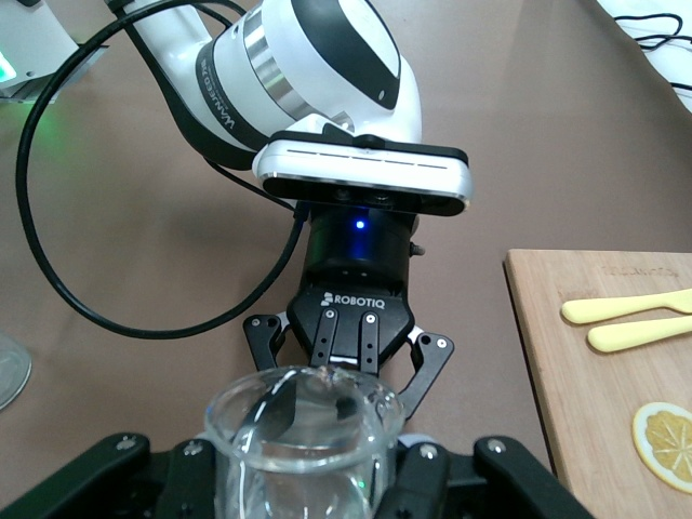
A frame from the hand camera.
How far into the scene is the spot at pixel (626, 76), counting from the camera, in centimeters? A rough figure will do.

I'd say 66 cm.

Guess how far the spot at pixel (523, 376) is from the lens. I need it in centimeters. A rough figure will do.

Somewhere near 34 cm.

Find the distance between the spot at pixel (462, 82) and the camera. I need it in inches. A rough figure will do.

About 25 in from the camera.

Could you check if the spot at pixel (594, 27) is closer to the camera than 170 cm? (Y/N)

Y

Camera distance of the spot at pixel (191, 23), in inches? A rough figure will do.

That's 12 in.

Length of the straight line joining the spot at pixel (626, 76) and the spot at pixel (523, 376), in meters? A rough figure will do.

That's roughly 0.58 m.

